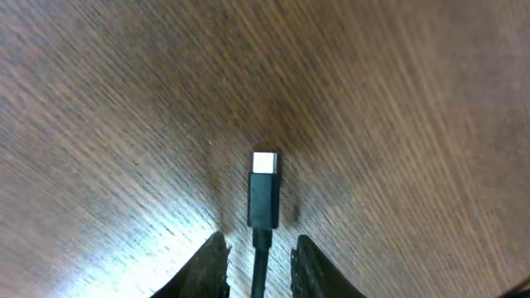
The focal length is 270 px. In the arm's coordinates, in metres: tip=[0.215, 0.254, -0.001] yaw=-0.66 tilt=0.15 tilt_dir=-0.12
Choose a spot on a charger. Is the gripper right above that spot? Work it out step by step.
Charger: pixel (263, 186)
Where the gripper would land: (262, 246)
Error right in the picture ≈ 0.000 m
Error up in the picture ≈ 0.023 m
Picture right, in the arm's axes = (cos(yaw), sin(yaw)) = (cos(-0.66), sin(-0.66)) = (0.790, -0.613)
Picture up, in the arm's axes = (-sin(yaw), cos(yaw)) = (0.613, 0.790)
Move = error right × picture right + error up × picture up = 0.000 × (0.790, -0.613) + 0.023 × (0.613, 0.790) = (0.014, 0.018) m
Goal = tip + move = (0.215, 0.254) + (0.014, 0.018) = (0.229, 0.272) m
Length of the move = √(0.014² + 0.018²) = 0.023 m
Lined up (within 0.02 m)? 0.023 ≥ 0.02, so no
